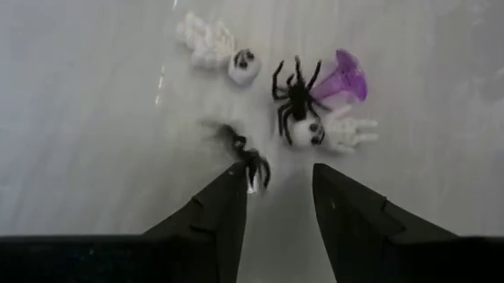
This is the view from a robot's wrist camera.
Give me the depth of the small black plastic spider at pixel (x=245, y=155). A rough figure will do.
11 cm
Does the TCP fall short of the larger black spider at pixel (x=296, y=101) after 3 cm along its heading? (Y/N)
N
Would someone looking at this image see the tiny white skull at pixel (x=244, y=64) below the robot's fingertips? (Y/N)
N
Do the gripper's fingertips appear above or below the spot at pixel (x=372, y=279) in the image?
above
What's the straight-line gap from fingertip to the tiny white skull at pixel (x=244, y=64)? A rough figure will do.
5 cm
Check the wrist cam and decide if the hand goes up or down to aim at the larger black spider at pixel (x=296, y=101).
up
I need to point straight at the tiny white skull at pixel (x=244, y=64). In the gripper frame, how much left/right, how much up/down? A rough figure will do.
left: 1 cm, up: 4 cm
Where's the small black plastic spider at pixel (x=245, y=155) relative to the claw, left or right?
left
